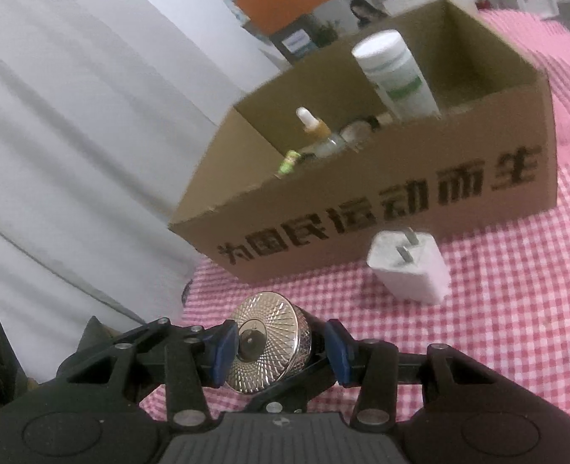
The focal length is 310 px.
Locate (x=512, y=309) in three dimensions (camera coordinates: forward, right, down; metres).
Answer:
(0.152, 0.140, 0.045)

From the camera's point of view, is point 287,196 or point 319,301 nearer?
point 287,196

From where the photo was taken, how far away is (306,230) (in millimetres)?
232

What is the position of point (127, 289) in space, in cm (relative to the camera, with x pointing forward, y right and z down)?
(103.4, -57.6, 20.3)

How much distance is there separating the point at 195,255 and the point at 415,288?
4.022ft

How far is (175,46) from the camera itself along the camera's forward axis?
1163mm

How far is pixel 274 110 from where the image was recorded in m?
0.376

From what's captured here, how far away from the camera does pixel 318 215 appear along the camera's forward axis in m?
0.215

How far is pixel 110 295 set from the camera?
97.0 cm

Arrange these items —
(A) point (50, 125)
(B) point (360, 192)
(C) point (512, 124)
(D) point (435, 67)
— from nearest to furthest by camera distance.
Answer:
(C) point (512, 124), (B) point (360, 192), (D) point (435, 67), (A) point (50, 125)

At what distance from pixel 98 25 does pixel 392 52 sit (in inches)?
57.42

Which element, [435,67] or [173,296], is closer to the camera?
[435,67]

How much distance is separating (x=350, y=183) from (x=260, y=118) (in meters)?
0.244

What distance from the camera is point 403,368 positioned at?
8.3 cm

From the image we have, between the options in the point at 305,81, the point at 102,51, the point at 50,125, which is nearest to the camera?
the point at 305,81

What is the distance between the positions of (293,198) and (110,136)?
1.162 meters

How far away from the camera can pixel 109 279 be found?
0.985m

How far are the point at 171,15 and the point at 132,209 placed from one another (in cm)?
86.9

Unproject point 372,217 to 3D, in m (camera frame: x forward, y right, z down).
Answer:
(0.208, 0.059, -0.010)

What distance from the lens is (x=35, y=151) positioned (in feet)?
2.695

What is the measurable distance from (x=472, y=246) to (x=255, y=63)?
158.9 cm

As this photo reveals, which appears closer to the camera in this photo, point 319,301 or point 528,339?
point 528,339

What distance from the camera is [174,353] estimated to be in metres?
0.082
